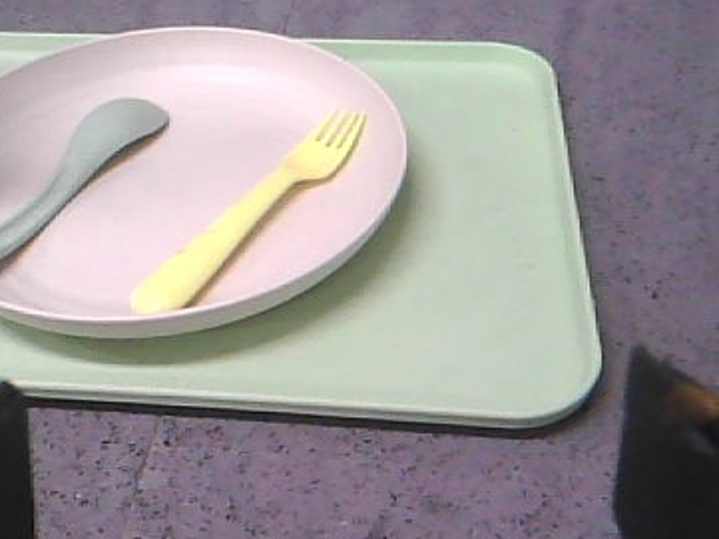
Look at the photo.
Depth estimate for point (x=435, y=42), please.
It's 546 mm away.
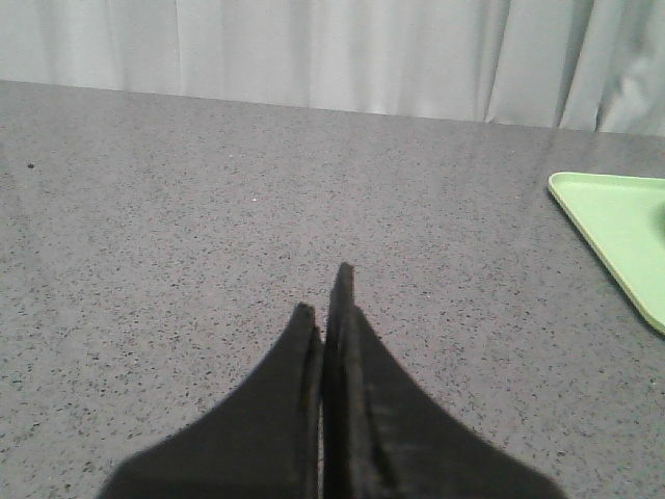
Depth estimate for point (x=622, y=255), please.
It's 470 mm away.
